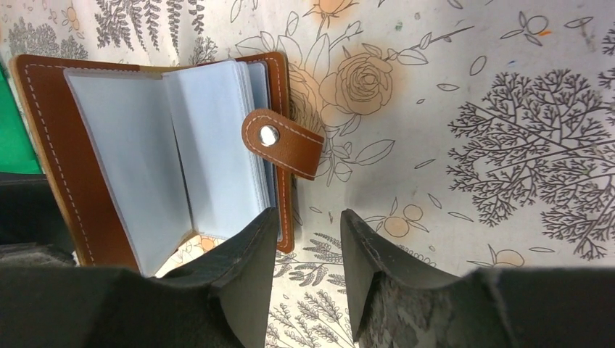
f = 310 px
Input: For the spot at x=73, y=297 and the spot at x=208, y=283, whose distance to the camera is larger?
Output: The spot at x=208, y=283.
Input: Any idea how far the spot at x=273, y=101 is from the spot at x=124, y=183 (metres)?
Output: 0.077 m.
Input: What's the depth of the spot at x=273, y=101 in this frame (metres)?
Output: 0.151 m.
